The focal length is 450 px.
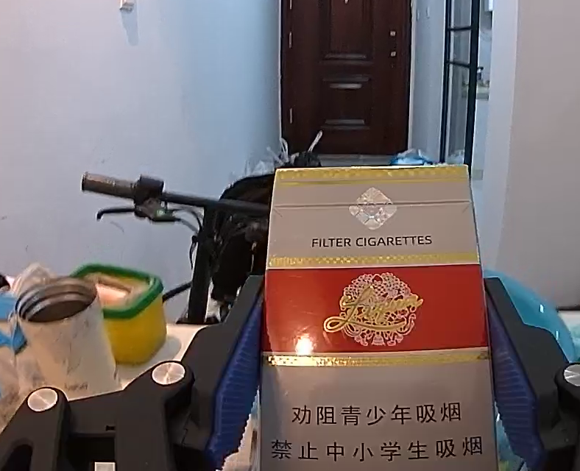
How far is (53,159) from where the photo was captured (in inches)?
37.48

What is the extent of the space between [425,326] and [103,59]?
1.260 metres

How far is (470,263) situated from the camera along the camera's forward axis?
105 millimetres

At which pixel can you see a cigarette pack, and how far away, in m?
[372,326], 0.104 m

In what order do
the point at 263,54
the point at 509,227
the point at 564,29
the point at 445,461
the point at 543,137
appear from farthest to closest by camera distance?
1. the point at 263,54
2. the point at 509,227
3. the point at 543,137
4. the point at 564,29
5. the point at 445,461

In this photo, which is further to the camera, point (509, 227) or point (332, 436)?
point (509, 227)

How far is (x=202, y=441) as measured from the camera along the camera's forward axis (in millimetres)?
73

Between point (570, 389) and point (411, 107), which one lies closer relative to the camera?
point (570, 389)

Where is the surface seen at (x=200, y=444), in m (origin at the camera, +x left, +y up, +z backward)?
(0.017, -0.036, -0.072)

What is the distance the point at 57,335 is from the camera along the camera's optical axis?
33.1 cm

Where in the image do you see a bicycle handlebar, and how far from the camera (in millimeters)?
[139,187], 764 millimeters

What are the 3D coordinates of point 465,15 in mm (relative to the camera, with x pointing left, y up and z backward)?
(-977, 1252, -2219)

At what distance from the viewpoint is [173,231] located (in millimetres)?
1704

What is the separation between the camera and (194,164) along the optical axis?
191.6 centimetres

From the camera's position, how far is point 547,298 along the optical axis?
164.5 cm

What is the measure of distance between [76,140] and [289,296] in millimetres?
1104

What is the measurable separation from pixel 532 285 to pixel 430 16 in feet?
7.606

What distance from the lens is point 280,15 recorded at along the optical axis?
12.053 ft

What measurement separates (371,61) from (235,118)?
183.9cm
